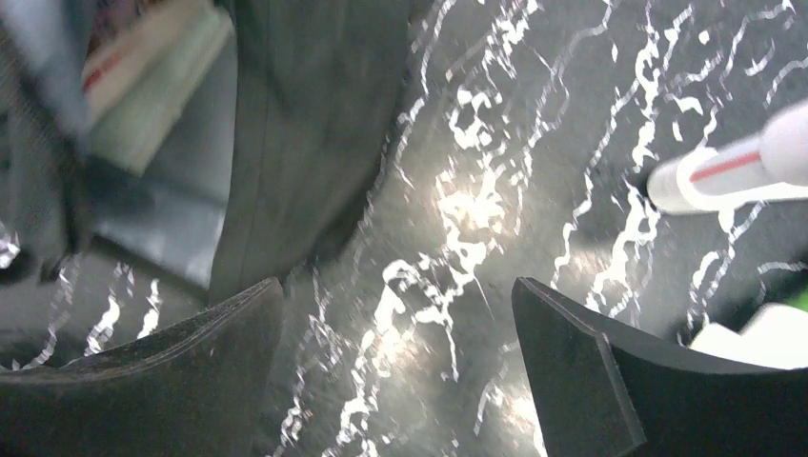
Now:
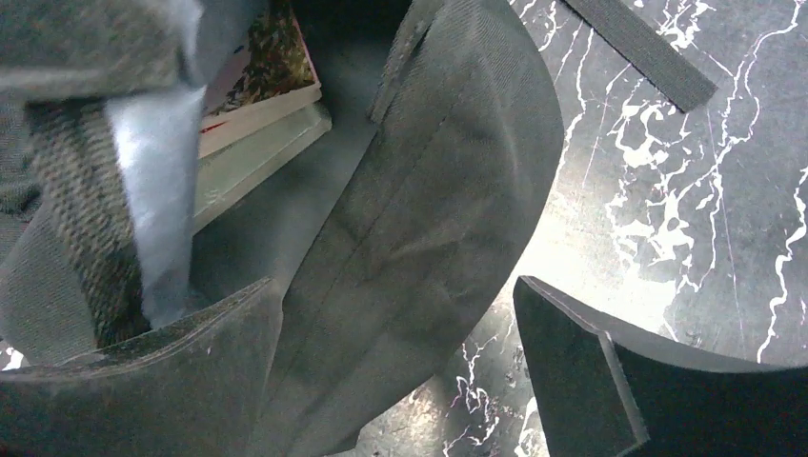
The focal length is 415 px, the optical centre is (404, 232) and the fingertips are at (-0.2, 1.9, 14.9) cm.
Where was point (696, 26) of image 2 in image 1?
[527, 24]
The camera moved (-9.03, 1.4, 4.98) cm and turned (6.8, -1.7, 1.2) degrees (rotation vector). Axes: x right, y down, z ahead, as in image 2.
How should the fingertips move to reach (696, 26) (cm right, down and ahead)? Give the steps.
Match in image 1: (527, 24)
Lens distortion: small
With the camera's turn undone = (527, 24) rotated by (-6.8, 1.7, -1.2) degrees = (530, 78)
Parallax in x = 530 − 696 = -166 px
Pixels from centre = 530 − 404 = 126 px
Depth = (focal length × move right − pixels from centre × move ahead) / parallax = (415 × (-9.03) − 126 × 4.98) / (-166) = (-3747.45 − 627.48) / (-166) = -4374.93 / (-166) = 26.4 cm
Right of the camera ≈ 18.9 cm
Down from the camera ≈ -13.4 cm
From the fingertips = (right, down, depth) − fingertips = (18.9, -13.4, 26.4) − (-0.2, 1.9, 14.9) = (19.1, -15.3, 11.5) cm
Would closing now pinch that exact spot? no
